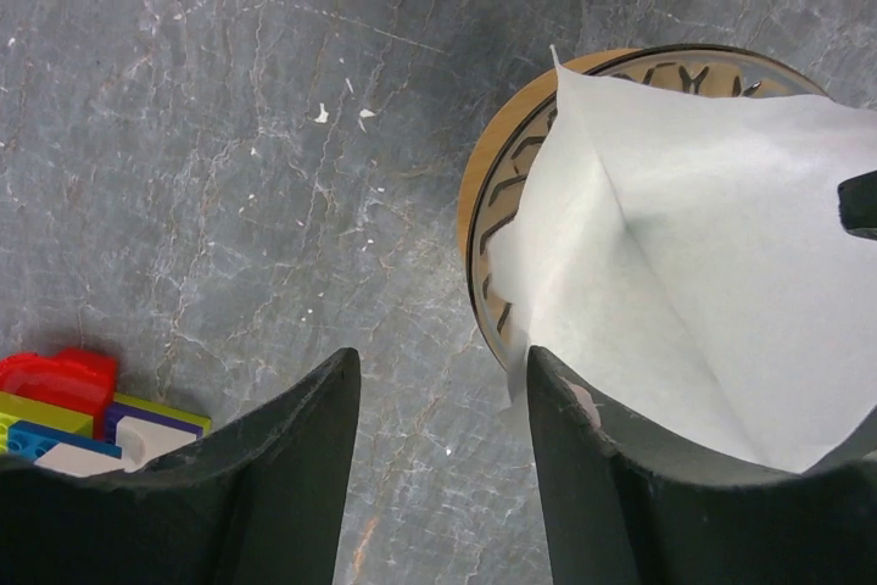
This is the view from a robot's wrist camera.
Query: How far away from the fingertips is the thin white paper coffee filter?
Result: Approximately 3.3in
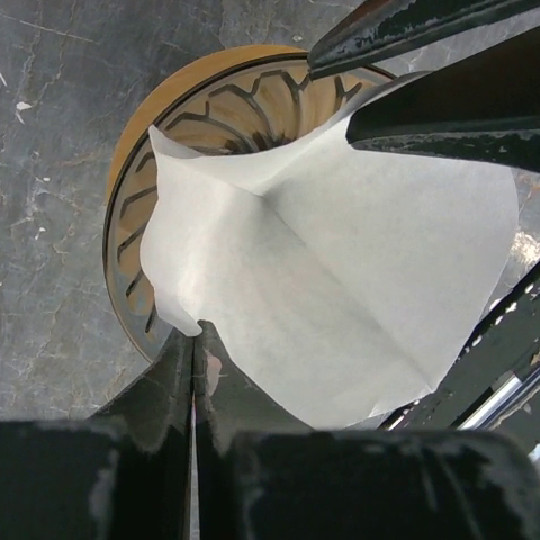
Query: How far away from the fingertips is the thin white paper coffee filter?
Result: Approximately 1.9in
